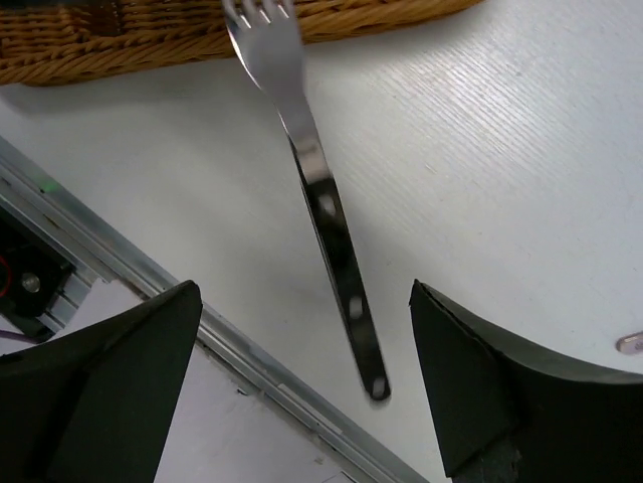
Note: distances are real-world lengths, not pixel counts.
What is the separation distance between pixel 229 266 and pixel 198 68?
0.16 m

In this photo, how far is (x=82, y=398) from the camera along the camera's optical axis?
7.7 cm

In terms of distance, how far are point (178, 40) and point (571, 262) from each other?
30.5 cm

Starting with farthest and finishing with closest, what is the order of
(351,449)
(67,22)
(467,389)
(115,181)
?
(351,449) > (115,181) > (67,22) > (467,389)

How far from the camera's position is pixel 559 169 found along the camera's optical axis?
27.1 centimetres

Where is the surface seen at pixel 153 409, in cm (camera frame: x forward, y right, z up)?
(10.8, -4.7, -4.5)

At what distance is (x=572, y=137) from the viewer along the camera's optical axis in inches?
10.41

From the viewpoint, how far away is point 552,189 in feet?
0.90

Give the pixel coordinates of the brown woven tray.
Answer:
(121, 35)

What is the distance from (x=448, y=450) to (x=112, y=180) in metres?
0.33

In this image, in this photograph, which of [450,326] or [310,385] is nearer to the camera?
[450,326]

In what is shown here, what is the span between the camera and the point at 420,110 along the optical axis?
27.7 centimetres

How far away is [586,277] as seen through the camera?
0.29 metres

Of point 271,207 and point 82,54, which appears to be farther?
point 271,207

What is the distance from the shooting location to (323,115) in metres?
0.29

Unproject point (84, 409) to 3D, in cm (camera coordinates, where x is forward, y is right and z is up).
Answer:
(7.7, -4.7, -3.2)

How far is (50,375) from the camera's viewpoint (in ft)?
0.22

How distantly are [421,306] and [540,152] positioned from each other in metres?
0.20

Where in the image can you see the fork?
(313, 181)
